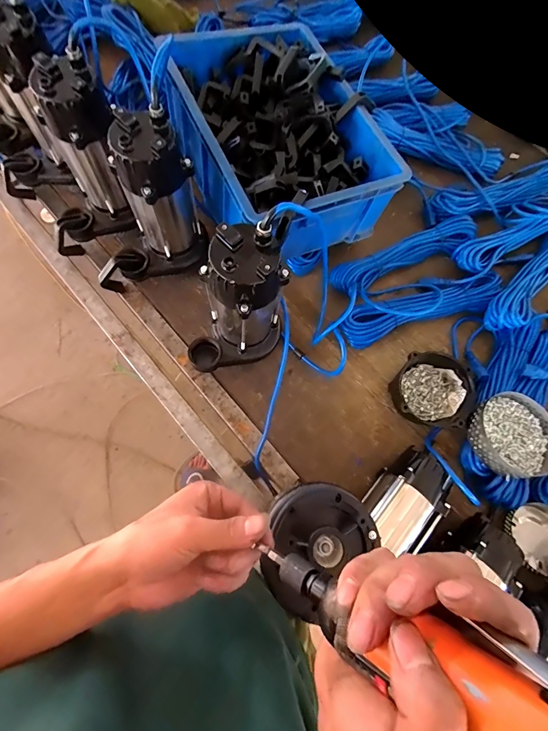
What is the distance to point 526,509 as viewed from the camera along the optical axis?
0.598m

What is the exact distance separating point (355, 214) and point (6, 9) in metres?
0.612

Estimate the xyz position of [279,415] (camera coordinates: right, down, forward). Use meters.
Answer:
(0.010, 0.091, 0.621)

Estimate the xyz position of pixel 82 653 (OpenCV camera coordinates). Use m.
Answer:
(-0.144, 0.216, 0.258)

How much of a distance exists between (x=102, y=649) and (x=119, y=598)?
4.6cm

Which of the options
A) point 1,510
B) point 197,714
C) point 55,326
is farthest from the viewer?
point 55,326

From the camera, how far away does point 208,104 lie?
2.094 ft

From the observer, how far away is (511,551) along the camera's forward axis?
1.657ft

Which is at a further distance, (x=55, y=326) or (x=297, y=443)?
(x=55, y=326)

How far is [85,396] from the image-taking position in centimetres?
142.9

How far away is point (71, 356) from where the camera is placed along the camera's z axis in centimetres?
148.9

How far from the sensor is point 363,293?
0.661 metres

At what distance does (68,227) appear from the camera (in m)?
0.623

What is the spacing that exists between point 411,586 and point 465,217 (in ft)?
2.636

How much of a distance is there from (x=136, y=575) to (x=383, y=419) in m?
0.492

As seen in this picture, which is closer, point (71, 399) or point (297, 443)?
point (297, 443)

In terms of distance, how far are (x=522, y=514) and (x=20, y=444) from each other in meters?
1.630

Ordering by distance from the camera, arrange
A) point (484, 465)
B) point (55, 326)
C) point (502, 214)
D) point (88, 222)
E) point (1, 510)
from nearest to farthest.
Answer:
point (484, 465) < point (88, 222) < point (502, 214) < point (1, 510) < point (55, 326)

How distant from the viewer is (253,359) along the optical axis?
587mm

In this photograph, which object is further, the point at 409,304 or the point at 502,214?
the point at 502,214

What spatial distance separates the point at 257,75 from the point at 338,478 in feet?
2.438

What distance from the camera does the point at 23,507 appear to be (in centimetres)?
131.7

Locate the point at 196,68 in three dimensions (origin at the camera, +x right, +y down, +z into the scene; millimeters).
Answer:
(-142, -543, 627)
